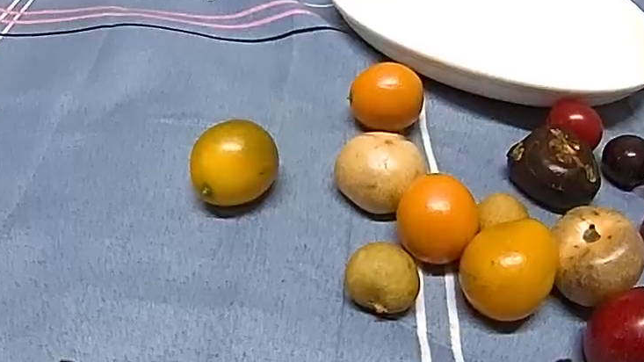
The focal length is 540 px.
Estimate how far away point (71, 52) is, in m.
0.338
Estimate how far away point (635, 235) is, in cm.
19.2
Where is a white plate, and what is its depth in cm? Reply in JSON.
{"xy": [490, 18], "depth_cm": 38.0}
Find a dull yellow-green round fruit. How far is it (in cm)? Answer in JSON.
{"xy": [383, 276], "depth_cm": 19.6}
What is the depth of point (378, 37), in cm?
30.6
